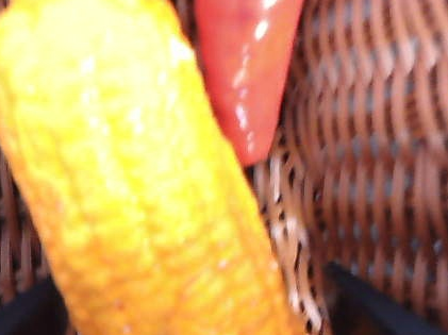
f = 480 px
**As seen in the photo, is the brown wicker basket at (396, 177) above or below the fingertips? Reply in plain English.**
The brown wicker basket at (396, 177) appears above the fingertips in the photo.

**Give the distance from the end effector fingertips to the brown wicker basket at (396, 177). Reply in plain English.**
Straight-line range from the fingertips to the brown wicker basket at (396, 177): 53 mm.

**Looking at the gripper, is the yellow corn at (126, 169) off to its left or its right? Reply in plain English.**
For alignment with the yellow corn at (126, 169), the direction of travel is left.

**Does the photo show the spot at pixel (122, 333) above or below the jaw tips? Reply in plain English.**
In the photo, the spot at pixel (122, 333) is below the jaw tips.

